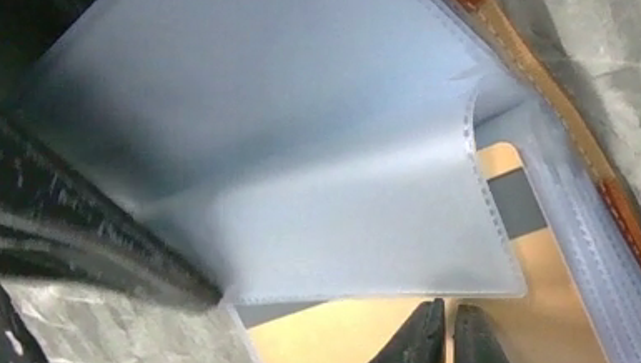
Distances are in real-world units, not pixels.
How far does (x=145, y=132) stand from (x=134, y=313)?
9.5 centimetres

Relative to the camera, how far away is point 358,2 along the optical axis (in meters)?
0.125

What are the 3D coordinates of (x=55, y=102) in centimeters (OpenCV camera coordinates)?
(-4.7, -1.4, 14.7)

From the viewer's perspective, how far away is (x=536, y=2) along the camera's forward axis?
0.448 feet

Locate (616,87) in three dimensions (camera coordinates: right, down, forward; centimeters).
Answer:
(5.7, -1.9, 13.3)

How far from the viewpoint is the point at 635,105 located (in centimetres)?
13.2

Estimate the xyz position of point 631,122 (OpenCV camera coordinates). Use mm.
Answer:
(60, -12, 133)

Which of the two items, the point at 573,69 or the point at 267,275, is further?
the point at 267,275

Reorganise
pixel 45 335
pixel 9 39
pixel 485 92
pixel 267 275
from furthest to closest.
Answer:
pixel 45 335
pixel 267 275
pixel 9 39
pixel 485 92

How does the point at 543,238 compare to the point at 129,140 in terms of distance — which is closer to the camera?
the point at 543,238

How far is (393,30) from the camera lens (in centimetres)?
12.6

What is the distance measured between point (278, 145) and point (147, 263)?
0.114ft

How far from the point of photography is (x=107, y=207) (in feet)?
0.471

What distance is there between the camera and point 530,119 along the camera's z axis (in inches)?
4.94

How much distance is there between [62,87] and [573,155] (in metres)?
0.094

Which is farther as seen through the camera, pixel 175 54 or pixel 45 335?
pixel 45 335

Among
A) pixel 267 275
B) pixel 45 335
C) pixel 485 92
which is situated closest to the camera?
pixel 485 92

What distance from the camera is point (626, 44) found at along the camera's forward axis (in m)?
0.129

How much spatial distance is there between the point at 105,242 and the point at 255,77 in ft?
0.134

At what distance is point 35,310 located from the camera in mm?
254

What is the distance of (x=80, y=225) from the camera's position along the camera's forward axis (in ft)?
0.452

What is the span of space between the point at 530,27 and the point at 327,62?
0.040m
